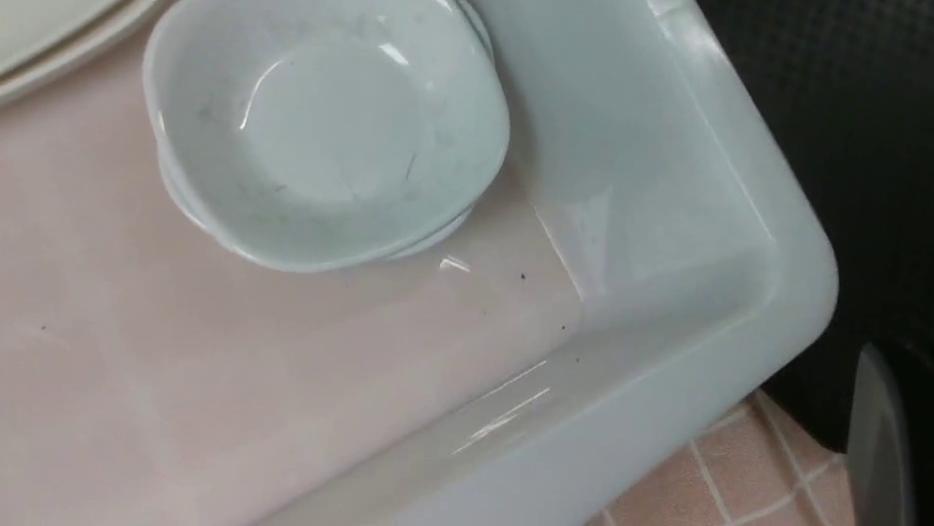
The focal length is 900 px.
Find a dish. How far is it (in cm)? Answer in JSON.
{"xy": [323, 108], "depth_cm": 37.4}
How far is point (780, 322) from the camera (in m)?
0.266
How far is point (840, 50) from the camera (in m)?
0.483
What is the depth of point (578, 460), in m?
0.241
